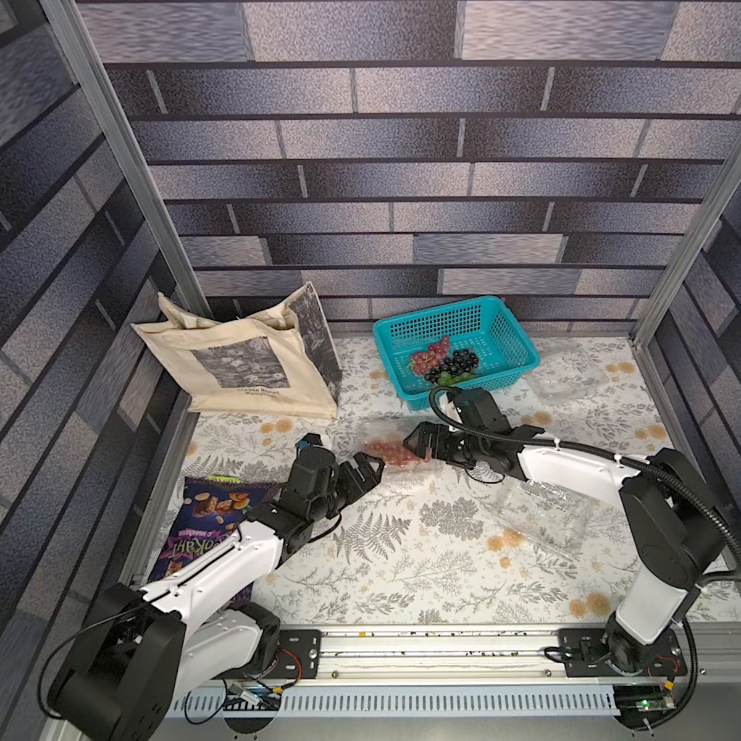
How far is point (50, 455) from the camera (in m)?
0.70
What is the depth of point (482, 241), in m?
1.06
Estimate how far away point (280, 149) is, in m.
0.89
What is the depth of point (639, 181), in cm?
95.1
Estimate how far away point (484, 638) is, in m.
0.79
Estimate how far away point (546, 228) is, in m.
1.04
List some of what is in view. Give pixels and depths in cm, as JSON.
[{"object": "aluminium base rail", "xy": [481, 682], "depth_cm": 74.8}, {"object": "black grape bunch", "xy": [460, 360], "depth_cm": 113.3}, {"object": "beige canvas tote bag", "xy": [284, 359], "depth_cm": 94.9}]
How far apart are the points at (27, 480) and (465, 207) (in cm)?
93.5
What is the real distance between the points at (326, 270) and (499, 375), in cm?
49.8
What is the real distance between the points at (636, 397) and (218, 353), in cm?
98.0
